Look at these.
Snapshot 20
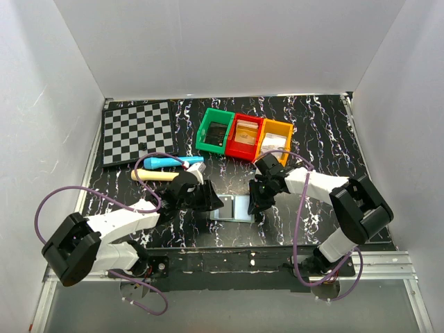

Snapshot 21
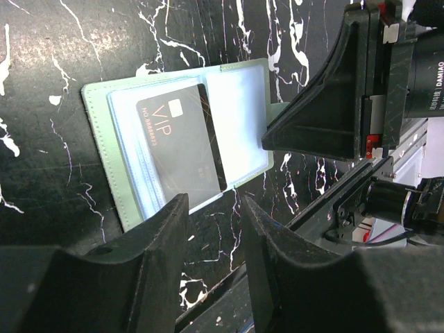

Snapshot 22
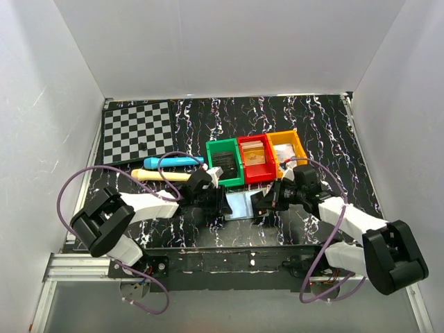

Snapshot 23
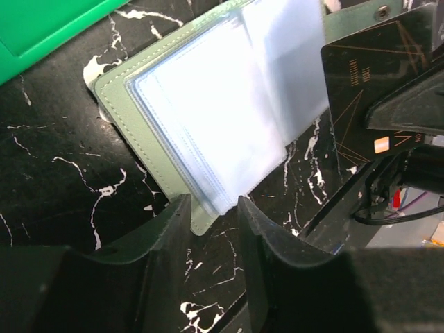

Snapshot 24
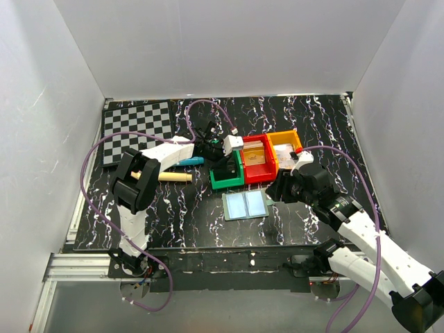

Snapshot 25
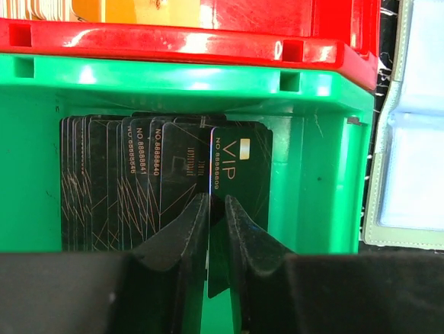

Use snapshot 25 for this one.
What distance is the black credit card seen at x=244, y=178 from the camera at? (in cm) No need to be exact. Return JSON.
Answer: {"answer_cm": 16}
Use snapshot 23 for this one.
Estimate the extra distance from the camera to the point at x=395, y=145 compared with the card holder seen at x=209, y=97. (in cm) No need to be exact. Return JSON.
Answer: {"answer_cm": 3}
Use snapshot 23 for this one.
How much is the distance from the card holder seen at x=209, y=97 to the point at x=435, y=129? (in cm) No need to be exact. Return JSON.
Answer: {"answer_cm": 13}
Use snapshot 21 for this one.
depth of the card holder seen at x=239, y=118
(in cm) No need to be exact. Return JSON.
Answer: {"answer_cm": 23}
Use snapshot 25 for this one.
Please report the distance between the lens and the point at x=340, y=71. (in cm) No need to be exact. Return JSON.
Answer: {"answer_cm": 10}
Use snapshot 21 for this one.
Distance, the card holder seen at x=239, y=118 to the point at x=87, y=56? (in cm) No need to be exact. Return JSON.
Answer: {"answer_cm": 12}
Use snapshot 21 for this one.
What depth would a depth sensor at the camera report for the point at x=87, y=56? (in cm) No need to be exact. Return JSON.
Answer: {"answer_cm": 16}
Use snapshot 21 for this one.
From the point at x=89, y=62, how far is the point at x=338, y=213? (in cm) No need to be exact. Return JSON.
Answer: {"answer_cm": 36}
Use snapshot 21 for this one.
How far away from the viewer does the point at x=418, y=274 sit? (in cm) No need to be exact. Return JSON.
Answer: {"answer_cm": 3}
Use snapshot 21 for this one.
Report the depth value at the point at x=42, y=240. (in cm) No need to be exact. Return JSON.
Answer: {"answer_cm": 16}
